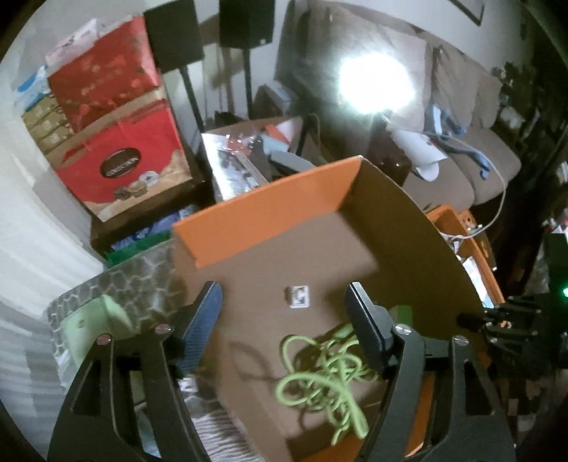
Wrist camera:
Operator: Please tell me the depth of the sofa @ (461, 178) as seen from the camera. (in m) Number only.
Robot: 0.698
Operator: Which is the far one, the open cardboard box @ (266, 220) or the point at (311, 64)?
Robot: point at (311, 64)
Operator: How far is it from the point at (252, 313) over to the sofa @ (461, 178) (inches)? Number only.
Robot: 38.8
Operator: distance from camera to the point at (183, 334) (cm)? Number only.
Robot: 7.0
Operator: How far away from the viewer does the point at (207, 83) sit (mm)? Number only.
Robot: 765
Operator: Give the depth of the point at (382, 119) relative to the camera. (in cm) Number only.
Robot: 43.1
